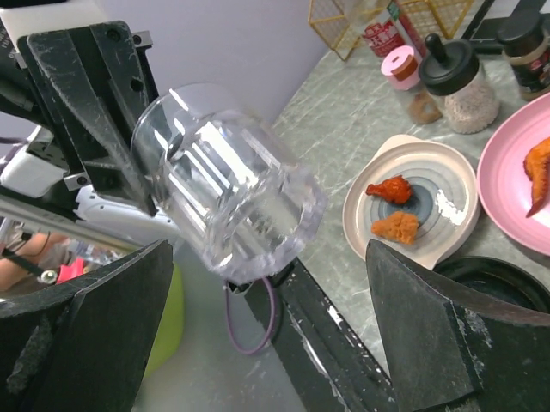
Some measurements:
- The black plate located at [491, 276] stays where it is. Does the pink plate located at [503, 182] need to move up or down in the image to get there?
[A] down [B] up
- A
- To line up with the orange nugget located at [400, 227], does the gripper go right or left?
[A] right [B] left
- A
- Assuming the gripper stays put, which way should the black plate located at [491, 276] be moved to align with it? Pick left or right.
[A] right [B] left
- B
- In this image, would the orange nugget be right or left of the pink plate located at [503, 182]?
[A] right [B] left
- B
